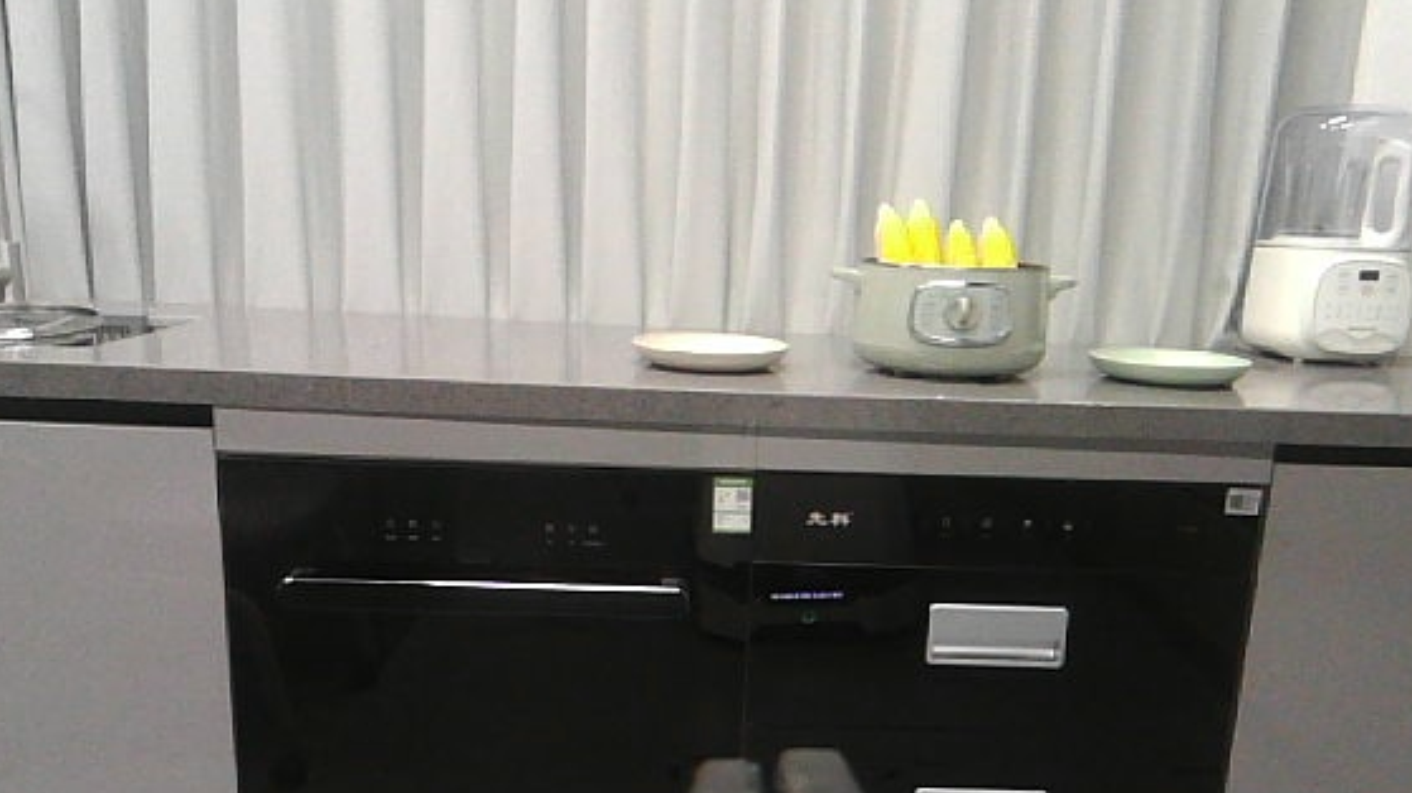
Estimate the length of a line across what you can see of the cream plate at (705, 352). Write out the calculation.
Real span ~ 17.7 cm
Endpoints: (637, 352), (784, 352)
Span in the image = 784 - 637 = 147 px
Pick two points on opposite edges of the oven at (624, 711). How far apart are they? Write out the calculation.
Real span ~ 116.9 cm
Endpoints: (234, 700), (1233, 730)
Span in the image = sqrt((1233 - 234)**2 + (730 - 700)**2) = 999 px
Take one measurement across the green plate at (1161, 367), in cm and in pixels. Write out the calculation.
Real span ~ 17.7 cm
Endpoints: (1094, 364), (1245, 371)
Span in the image = sqrt((1245 - 1094)**2 + (371 - 364)**2) = 151 px
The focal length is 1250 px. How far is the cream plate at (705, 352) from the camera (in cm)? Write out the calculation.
Distance = focal length * real span / span in the image = 1250 * 17.7 / 147 = 150.5 cm
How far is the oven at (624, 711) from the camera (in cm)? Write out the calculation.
Distance = focal length * real span / span in the image = 1250 * 116.9 / 999 = 146.3 cm
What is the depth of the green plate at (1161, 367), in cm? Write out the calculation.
Distance = focal length * real span / span in the image = 1250 * 17.7 / 151 = 146.5 cm
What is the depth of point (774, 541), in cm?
142.1
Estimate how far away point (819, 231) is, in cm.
194.9
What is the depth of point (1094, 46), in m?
1.883
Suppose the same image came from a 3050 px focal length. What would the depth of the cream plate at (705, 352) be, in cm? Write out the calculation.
Distance = focal length * real span / span in the image = 3050 * 17.7 / 147 = 367.2 cm
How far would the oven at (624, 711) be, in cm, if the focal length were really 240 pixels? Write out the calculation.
Distance = focal length * real span / span in the image = 240 * 116.9 / 999 = 28.1 cm
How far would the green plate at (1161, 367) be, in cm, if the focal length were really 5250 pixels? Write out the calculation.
Distance = focal length * real span / span in the image = 5250 * 17.7 / 151 = 615.4 cm
